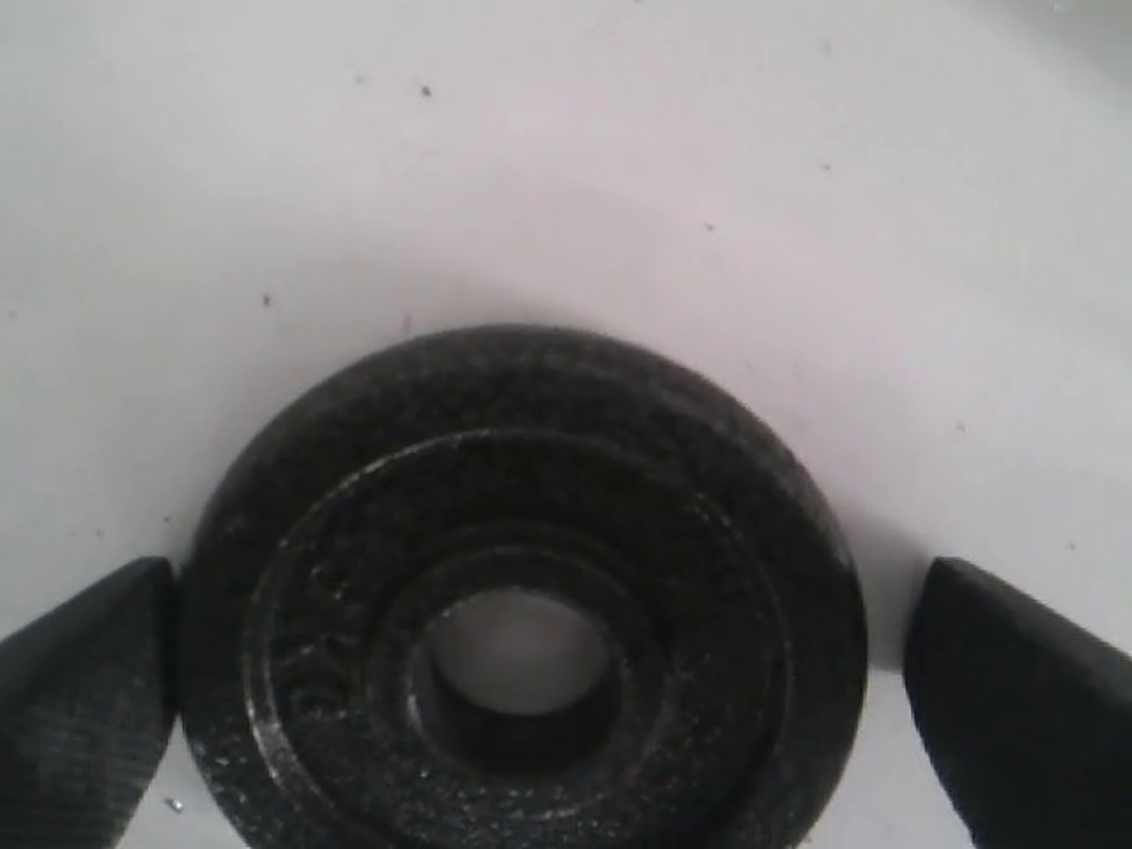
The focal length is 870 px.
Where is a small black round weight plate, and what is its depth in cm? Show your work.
Pixel: (563, 467)
Endpoints: (184, 588), (858, 588)
Size in the image = 858 - 184 = 674 px
Physical size ≈ 8.6 cm
Distance = focal length · physical size / size in the image = 870 · 8.6 / 674 = 11.1 cm
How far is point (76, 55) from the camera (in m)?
0.11
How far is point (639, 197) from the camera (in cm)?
11.2
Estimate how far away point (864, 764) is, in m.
0.13
